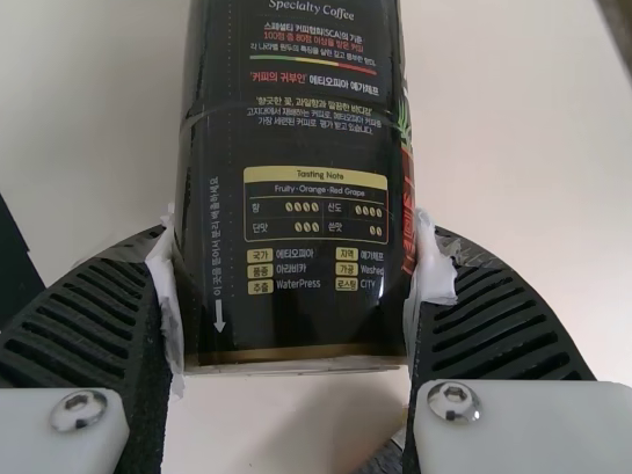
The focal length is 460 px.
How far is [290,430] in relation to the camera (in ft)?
0.600

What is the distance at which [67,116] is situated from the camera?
0.564 feet

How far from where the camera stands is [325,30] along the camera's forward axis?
0.102 metres

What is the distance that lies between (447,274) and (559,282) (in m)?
0.170

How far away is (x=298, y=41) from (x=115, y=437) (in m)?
0.084

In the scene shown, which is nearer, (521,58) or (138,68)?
(138,68)

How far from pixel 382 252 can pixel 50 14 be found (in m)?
0.162

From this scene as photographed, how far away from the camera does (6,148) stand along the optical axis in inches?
6.52

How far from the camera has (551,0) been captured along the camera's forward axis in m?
0.244

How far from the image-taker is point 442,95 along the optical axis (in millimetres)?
219

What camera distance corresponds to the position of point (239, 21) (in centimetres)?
10.1

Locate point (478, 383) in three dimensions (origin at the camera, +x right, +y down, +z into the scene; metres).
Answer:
(0.023, 0.021, 0.065)

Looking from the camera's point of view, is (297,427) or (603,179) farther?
(603,179)

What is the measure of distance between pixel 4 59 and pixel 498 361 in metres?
0.191

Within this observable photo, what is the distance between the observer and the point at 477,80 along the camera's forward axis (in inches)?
8.90

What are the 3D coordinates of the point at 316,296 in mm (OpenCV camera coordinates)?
(0, 12, 91)

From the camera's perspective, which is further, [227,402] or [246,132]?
[227,402]
